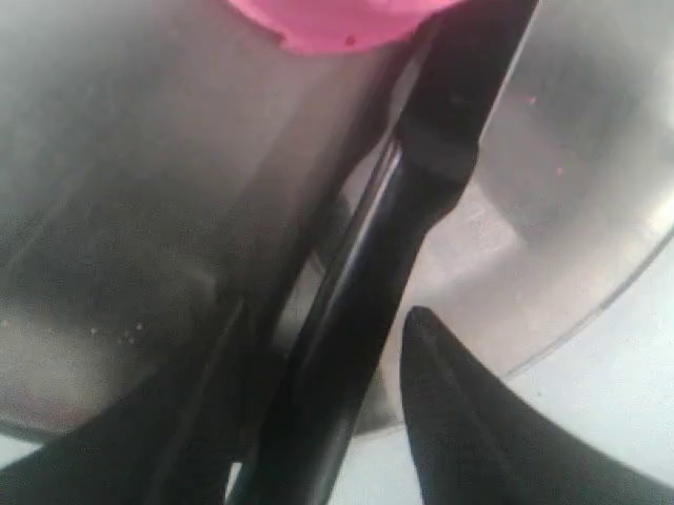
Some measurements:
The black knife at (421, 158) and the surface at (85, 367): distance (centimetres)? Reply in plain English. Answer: It comes to 8.3 cm.
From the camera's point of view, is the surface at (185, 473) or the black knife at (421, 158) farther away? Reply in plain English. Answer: The black knife at (421, 158) lies farther out.
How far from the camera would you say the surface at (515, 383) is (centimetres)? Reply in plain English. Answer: The camera is 17.3 cm from the surface at (515, 383).
